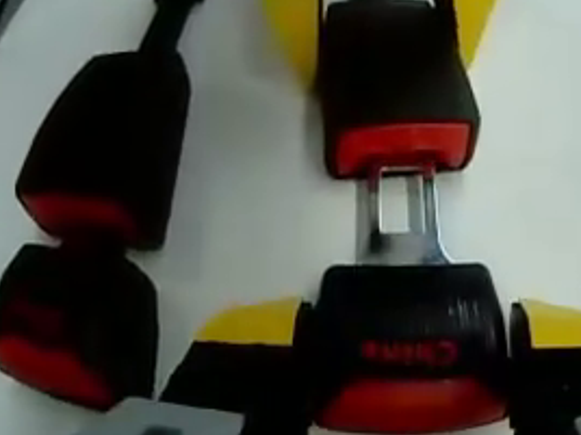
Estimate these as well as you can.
the spot at pixel 194,228 depth value (millimetres) = 163
the spot at pixel 48,137 distance from viewpoint (millimetres) = 143
nearest to cam (the spot at pixel 263,325|the spot at pixel 562,284) = spot at pixel 263,325
estimated depth of the spot at pixel 50,3 (millimetres) = 235
camera range to the spot at pixel 168,230 (millimetres) = 164
